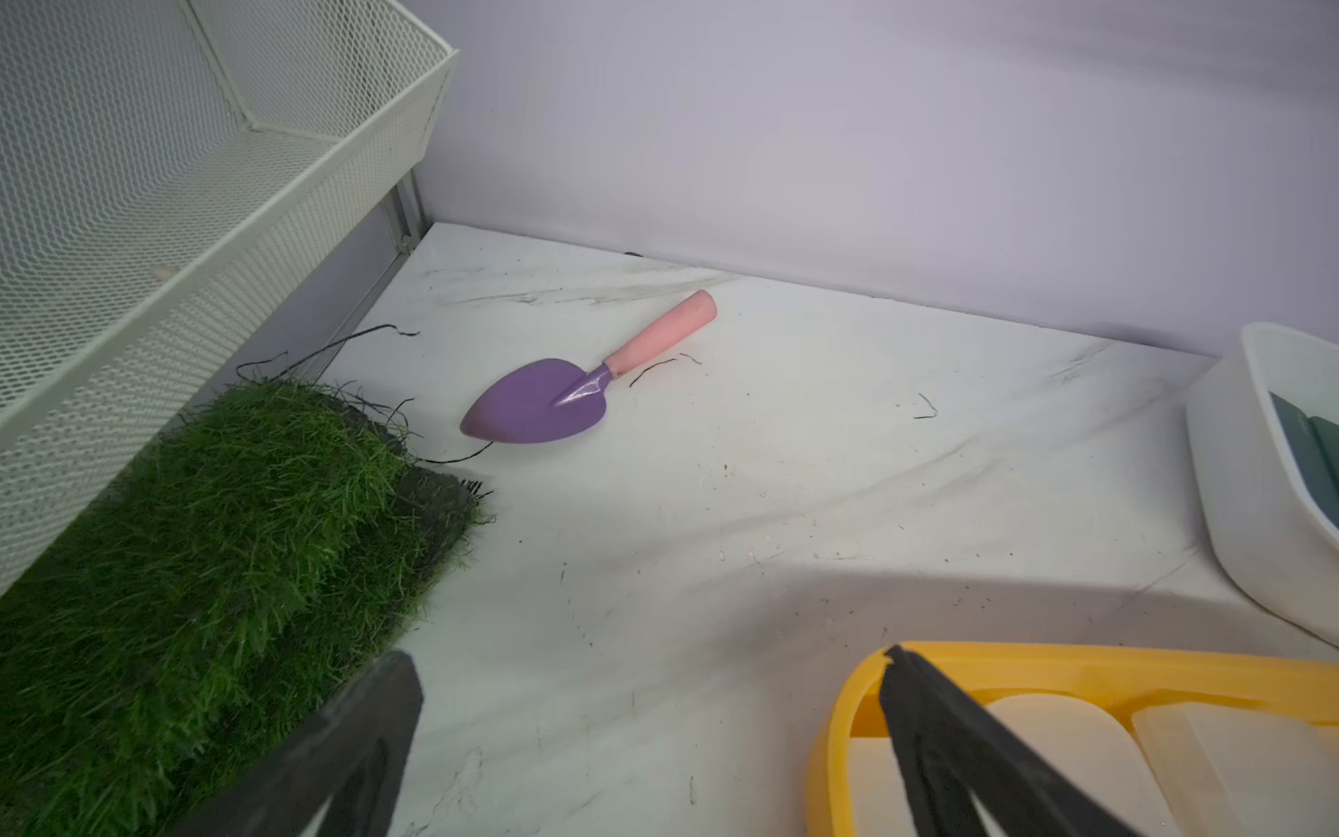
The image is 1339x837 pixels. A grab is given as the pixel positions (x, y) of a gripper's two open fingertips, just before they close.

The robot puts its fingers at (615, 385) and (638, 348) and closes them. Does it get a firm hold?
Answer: No

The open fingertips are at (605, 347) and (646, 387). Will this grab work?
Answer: Yes

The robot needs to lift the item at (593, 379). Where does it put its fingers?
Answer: [[593, 346], [646, 395]]

